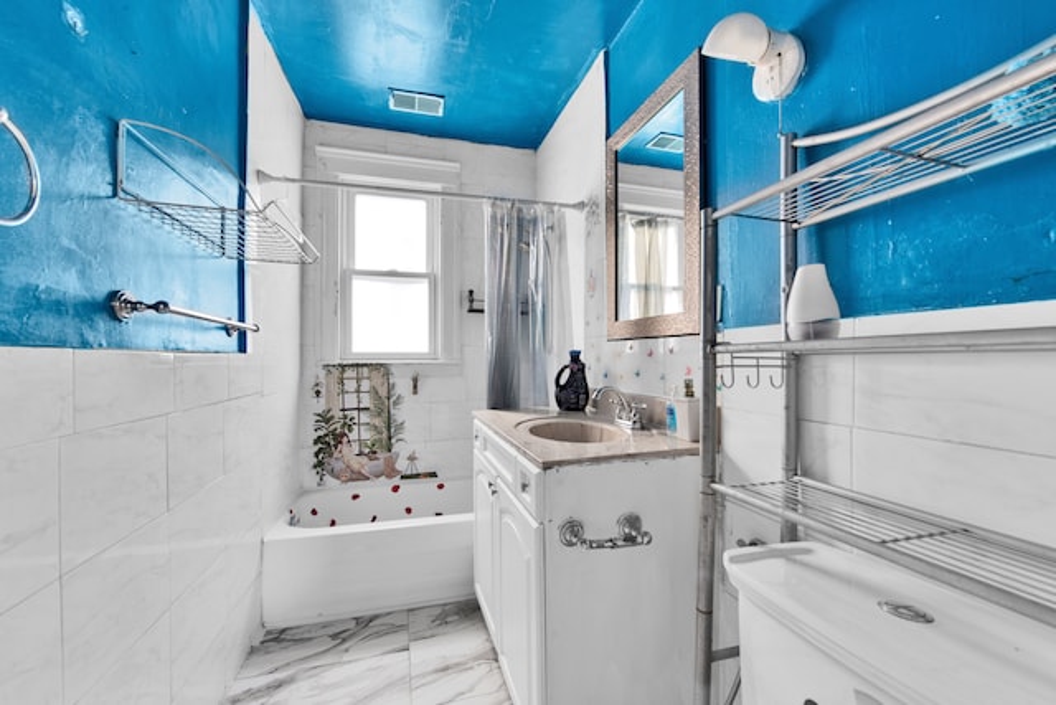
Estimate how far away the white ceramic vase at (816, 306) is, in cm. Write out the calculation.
Endpoints: (812, 263), (812, 339)
Real size ≈ 15.1 cm
Size in the image = 339 - 263 = 76 px
Focal length ≈ 440 px
Depth = focal length · real size / size in the image = 440 · 15.1 / 76 = 87.4 cm
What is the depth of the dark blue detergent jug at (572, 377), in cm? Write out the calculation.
Endpoints: (572, 350), (572, 412)
Real size ≈ 28.0 cm
Size in the image = 412 - 350 = 62 px
Depth = focal length · real size / size in the image = 440 · 28.0 / 62 = 198.7 cm
